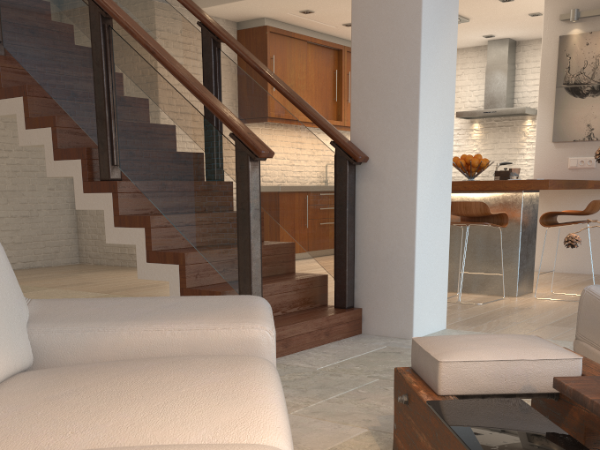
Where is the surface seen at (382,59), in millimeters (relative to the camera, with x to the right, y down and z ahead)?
(457, -896, 4554)

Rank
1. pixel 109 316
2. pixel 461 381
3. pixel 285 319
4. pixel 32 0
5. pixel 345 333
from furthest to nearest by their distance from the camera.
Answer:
pixel 32 0 → pixel 345 333 → pixel 285 319 → pixel 109 316 → pixel 461 381

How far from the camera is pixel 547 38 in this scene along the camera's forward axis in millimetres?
8231

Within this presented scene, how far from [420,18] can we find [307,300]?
1.65m

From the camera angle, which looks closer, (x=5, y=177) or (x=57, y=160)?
(x=57, y=160)

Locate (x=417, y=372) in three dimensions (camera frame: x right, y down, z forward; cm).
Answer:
(36, 44, 231)

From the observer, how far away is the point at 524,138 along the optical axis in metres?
11.2

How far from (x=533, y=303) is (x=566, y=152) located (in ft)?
8.83

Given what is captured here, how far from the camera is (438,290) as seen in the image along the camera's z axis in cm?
473

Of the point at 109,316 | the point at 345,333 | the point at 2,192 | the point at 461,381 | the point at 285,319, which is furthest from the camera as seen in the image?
the point at 2,192

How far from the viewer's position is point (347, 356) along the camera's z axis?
401cm

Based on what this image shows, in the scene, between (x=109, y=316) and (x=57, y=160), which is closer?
(x=109, y=316)

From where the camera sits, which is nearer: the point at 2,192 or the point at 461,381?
the point at 461,381

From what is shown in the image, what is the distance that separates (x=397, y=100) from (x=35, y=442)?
11.3ft

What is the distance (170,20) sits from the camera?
5408 millimetres

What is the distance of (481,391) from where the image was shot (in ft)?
6.79

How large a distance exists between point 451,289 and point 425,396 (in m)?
4.64

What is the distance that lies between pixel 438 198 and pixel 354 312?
0.83m

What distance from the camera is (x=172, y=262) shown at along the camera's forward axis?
4.20m

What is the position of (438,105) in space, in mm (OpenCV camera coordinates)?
(783, -660, 4607)

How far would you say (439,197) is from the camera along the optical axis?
15.4 ft

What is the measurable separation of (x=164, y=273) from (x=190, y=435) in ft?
9.43

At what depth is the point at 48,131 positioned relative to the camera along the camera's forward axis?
474cm
